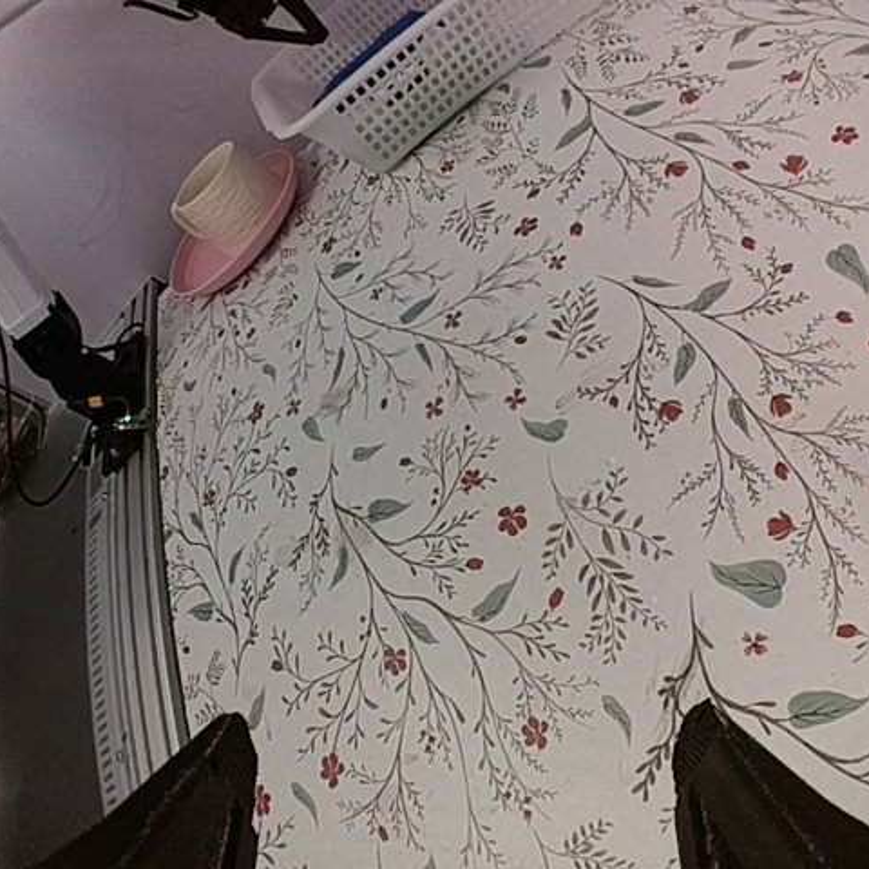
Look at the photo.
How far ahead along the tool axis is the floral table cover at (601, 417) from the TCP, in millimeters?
212 mm.
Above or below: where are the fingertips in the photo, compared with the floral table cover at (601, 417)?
Below.
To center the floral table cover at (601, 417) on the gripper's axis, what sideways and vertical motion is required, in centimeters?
7 cm to the right, 3 cm down.
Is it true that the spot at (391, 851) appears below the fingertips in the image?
Yes.
